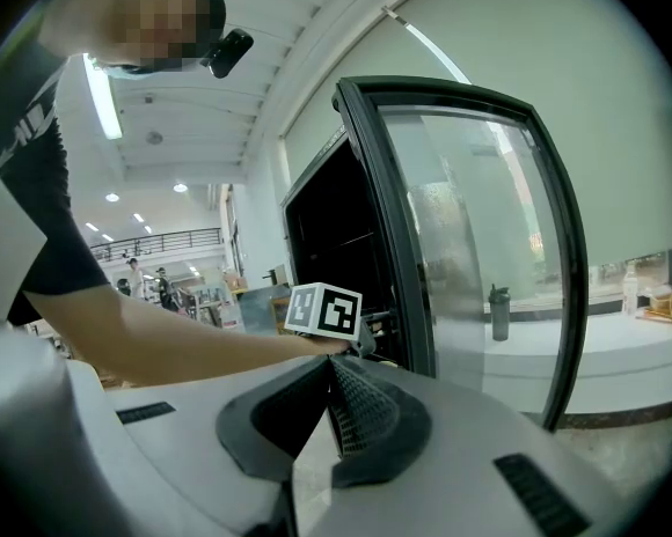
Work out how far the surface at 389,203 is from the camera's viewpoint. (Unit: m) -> 0.16 meters
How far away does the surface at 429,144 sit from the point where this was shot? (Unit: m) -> 0.19 meters
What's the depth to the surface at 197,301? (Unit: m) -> 2.32 meters
